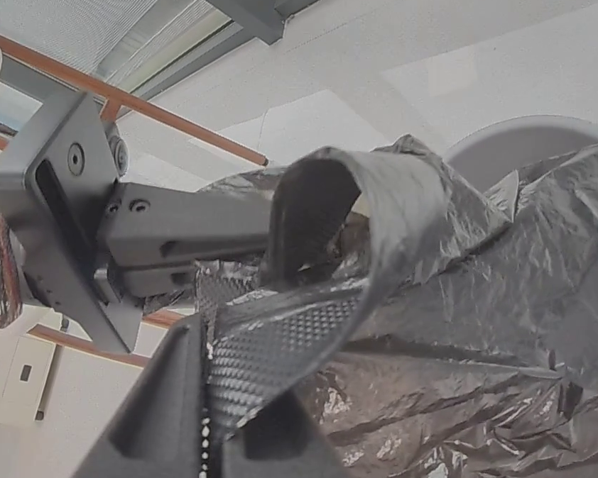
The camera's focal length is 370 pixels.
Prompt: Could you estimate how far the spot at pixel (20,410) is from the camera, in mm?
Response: 1339 millimeters

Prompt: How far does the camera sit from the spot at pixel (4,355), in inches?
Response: 50.1 inches

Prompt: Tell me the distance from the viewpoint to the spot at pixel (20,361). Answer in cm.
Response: 132.1 centimeters

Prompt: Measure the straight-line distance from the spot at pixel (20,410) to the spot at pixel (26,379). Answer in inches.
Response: 6.4 inches

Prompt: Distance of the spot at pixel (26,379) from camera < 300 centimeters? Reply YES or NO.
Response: YES

